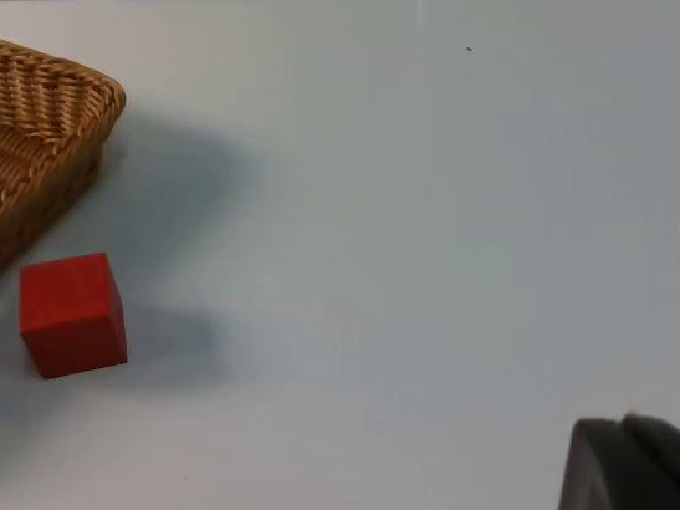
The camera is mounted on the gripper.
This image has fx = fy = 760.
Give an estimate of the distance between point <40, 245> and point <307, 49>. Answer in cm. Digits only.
29.4
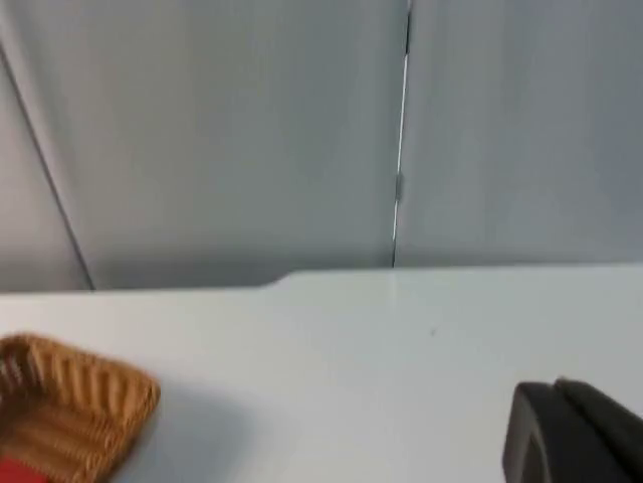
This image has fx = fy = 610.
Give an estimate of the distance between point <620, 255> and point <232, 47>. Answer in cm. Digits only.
53.8
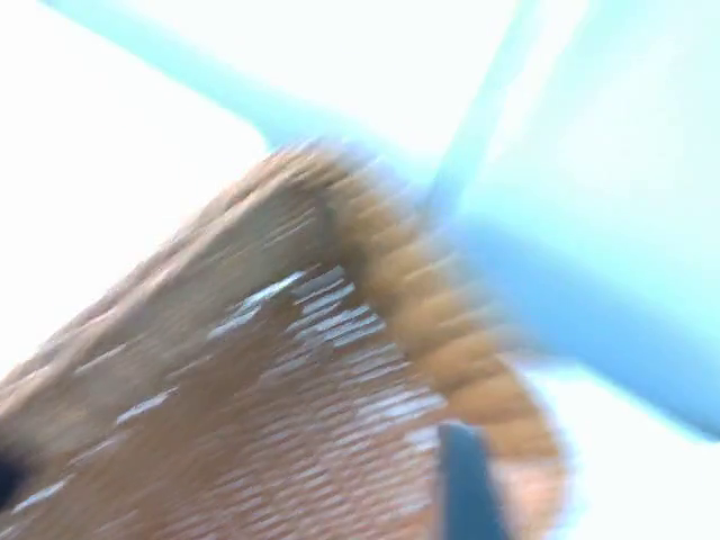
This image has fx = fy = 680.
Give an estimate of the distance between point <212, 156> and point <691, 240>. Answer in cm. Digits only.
31.3
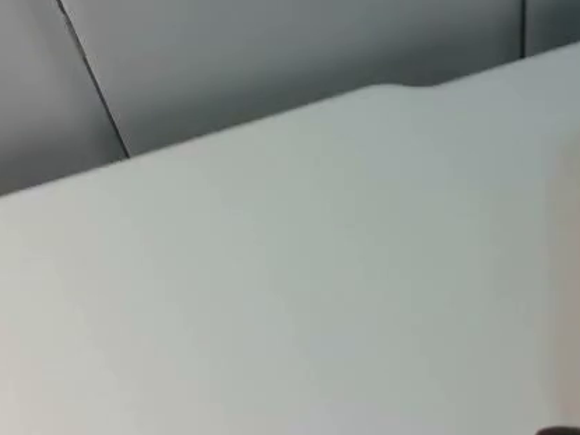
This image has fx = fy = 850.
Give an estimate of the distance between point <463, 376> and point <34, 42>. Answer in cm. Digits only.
45.6
